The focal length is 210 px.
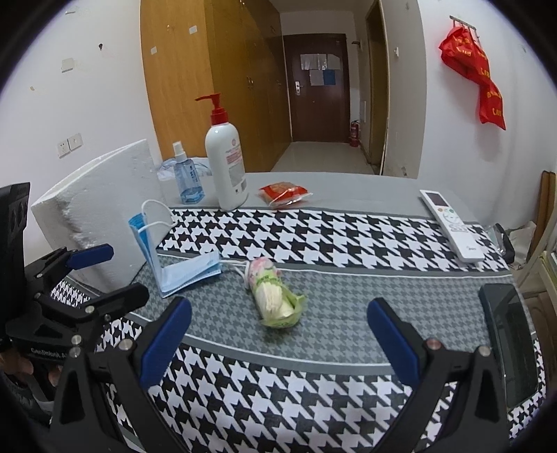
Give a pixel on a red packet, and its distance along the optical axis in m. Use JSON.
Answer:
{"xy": [284, 193], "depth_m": 0.338}

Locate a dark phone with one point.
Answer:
[512,345]

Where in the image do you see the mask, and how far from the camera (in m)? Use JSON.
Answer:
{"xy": [187, 272], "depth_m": 0.234}

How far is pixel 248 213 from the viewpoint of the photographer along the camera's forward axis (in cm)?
34.9

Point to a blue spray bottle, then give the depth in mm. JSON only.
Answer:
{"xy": [186, 178], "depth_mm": 376}

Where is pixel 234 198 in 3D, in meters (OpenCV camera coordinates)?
(-0.075, -0.066, 0.351)

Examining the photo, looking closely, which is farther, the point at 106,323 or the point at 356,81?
the point at 356,81

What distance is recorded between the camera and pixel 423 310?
174 mm

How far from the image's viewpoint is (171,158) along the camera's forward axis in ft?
4.811

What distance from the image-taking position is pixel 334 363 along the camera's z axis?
152 millimetres

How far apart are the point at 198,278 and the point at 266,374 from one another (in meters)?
0.130

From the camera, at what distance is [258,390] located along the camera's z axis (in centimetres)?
13.9

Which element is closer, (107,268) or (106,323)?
(106,323)

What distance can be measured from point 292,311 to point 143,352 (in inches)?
4.64

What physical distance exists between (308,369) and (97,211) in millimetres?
277

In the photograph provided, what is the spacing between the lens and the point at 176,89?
1.093 m

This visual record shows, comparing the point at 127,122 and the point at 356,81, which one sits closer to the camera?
the point at 127,122

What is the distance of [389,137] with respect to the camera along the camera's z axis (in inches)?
61.59

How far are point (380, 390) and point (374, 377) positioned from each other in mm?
14

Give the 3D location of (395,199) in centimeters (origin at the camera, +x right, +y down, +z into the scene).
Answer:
(21.4, -6.8, 34.4)

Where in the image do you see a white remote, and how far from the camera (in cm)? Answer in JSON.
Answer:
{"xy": [453, 223], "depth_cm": 24.7}

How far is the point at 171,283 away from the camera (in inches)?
8.97

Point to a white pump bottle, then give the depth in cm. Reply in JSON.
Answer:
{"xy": [226, 164], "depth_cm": 31.3}
